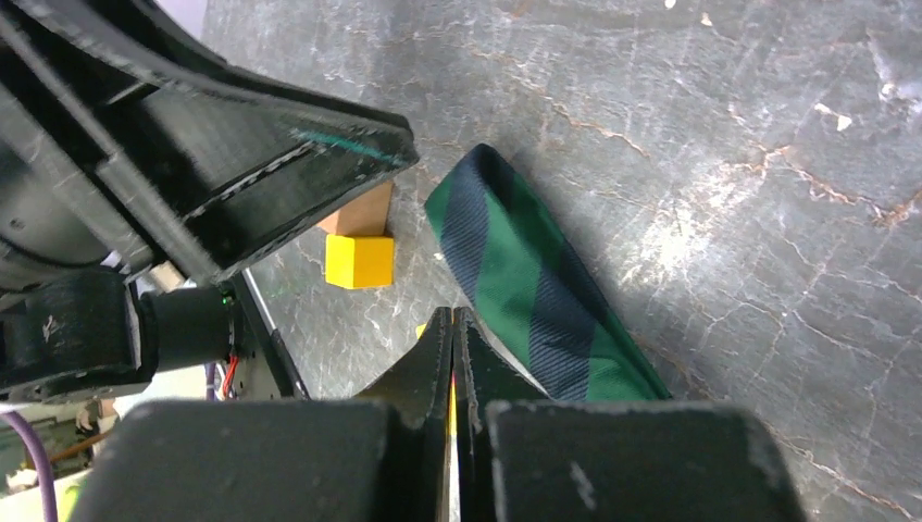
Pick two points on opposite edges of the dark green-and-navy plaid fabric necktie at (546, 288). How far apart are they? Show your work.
True size ≈ 3.9 cm
Edges: (489, 327), (582, 265)
Size in the image = sqrt((582 - 489)^2 + (327 - 265)^2) = 112 px
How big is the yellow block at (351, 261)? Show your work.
True size ≈ 3.4 cm
Edges: (325, 260), (392, 263)
Size in the image = sqrt((392 - 325)^2 + (263 - 260)^2) = 67 px
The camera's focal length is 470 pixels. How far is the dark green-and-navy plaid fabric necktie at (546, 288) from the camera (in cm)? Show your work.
Distance = focal length * true size / size in the image = 470 * 3.9 / 112 = 16.4 cm
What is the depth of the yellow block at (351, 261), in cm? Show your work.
Distance = focal length * true size / size in the image = 470 * 3.4 / 67 = 23.9 cm
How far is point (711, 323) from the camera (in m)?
0.140
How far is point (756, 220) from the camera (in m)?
0.130
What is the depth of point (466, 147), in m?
0.206
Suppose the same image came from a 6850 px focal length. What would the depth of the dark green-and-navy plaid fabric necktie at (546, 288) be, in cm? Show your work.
Distance = focal length * true size / size in the image = 6850 * 3.9 / 112 = 238.5 cm
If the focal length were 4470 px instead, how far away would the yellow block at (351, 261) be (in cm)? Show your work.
Distance = focal length * true size / size in the image = 4470 * 3.4 / 67 = 226.8 cm
